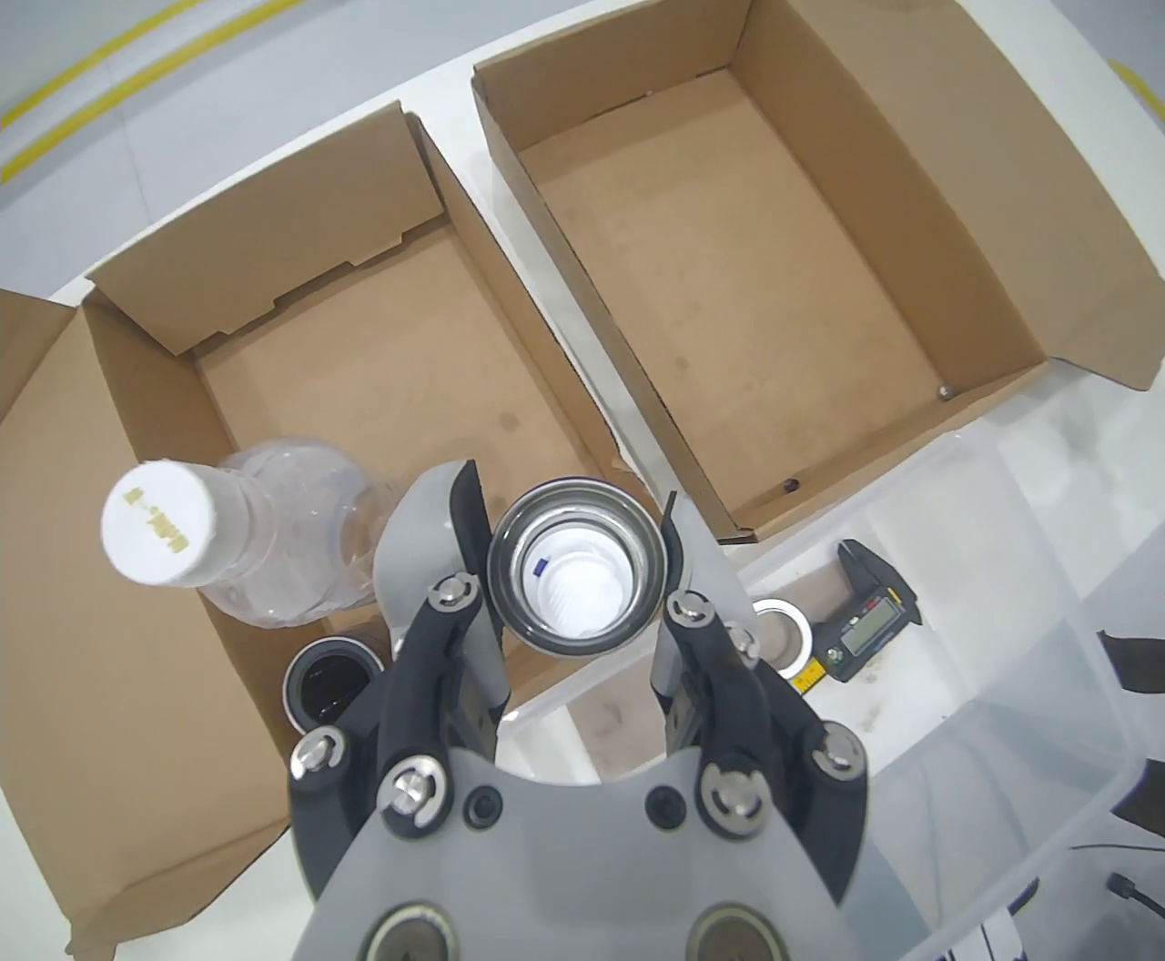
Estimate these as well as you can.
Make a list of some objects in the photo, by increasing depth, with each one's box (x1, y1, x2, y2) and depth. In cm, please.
clear plastic bottle: [101, 438, 397, 628], 12.7 cm
black cylindrical container: [283, 622, 389, 733], 20.9 cm
clear plastic bin: [502, 427, 1145, 961], 25.1 cm
silver metal ring: [753, 598, 813, 680], 26.0 cm
black digital caliper: [813, 539, 923, 683], 26.2 cm
brown cardboard box: [0, 106, 646, 955], 29.4 cm
brown cardboard box: [474, 0, 1165, 540], 30.3 cm

